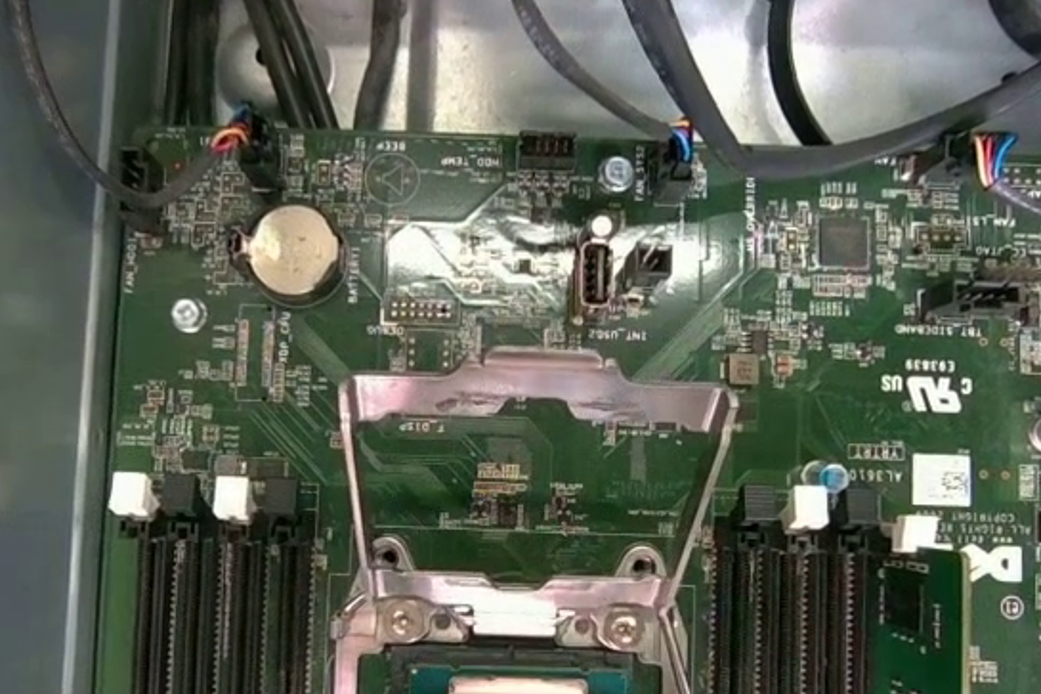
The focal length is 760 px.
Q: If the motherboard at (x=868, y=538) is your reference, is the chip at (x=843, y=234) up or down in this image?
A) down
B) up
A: B
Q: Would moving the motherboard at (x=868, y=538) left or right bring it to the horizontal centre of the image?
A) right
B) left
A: B
